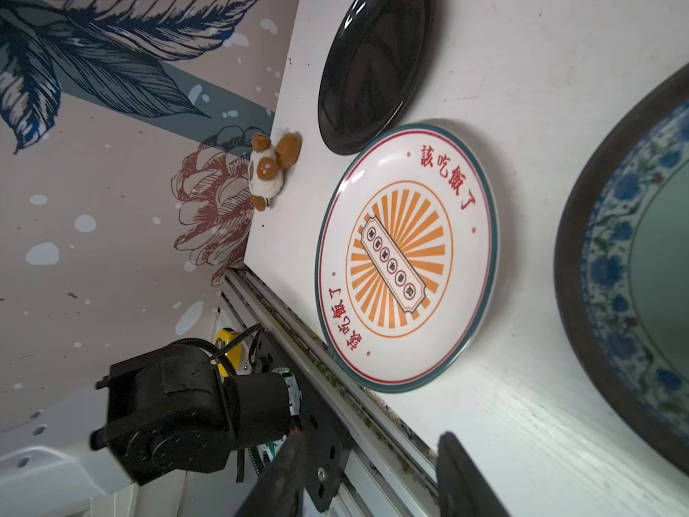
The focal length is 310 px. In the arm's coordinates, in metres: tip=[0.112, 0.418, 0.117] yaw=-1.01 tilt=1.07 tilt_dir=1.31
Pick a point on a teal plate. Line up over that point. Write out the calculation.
Teal plate: at (685, 245)
Going straight down, the gripper lands at: (525, 404)
Error right in the image ~ 0.070 m
Error up in the image ~ 0.063 m
Image right, in the arm's axes = (cos(yaw), sin(yaw)) = (cos(-1.01), sin(-1.01)) = (0.532, -0.847)
Image up, in the arm's axes = (-sin(yaw), cos(yaw)) = (0.847, 0.532)
Move = error right * image right + error up * image up = 0.070 * (0.532, -0.847) + 0.063 * (0.847, 0.532) = (0.091, -0.026) m
Goal = tip + move = (0.112, 0.418) + (0.091, -0.026) = (0.203, 0.392) m
Length of the move = sqrt(0.091**2 + (-0.026)**2) = 0.095 m
Lined up already (within 0.02 m)? 0.095 >= 0.02, so no
